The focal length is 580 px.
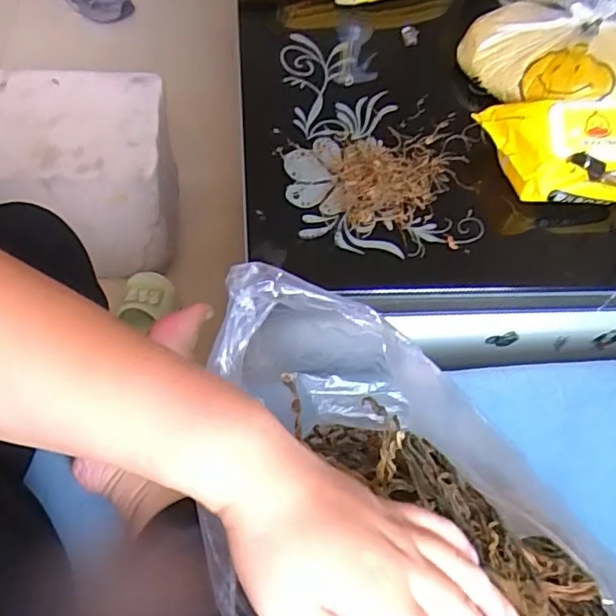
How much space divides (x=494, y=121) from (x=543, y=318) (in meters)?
0.215

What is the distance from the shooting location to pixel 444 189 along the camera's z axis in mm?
594

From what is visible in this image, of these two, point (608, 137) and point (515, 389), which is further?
point (608, 137)

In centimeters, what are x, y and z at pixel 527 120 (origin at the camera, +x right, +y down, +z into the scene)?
(21.1, -18.0, 57.3)

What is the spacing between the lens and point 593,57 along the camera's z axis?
62.9 centimetres

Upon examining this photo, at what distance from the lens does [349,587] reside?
241 mm

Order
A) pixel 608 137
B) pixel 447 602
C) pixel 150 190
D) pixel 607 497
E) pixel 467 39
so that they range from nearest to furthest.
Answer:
pixel 447 602 → pixel 607 497 → pixel 608 137 → pixel 467 39 → pixel 150 190

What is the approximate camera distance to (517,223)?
2.008 feet

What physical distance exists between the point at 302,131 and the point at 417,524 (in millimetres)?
460

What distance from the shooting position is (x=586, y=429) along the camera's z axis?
0.524 m

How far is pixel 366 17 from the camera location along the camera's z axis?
0.805 metres

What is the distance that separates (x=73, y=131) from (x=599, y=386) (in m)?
0.861

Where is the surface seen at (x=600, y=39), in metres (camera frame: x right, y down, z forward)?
(0.313, -0.287, 0.644)

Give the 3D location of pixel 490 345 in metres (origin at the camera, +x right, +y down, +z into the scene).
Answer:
(0.209, 0.044, 0.670)

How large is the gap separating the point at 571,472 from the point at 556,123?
34.4 cm

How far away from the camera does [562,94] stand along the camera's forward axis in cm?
62.5

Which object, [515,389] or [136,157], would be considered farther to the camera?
[136,157]

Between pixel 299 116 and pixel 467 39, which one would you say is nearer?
pixel 299 116

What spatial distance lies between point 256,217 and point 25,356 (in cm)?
31.2

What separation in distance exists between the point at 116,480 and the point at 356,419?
0.644 feet

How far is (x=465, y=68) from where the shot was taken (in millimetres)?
698

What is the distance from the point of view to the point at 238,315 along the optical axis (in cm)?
33.0

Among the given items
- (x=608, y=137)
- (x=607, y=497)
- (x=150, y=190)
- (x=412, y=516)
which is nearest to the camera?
(x=412, y=516)
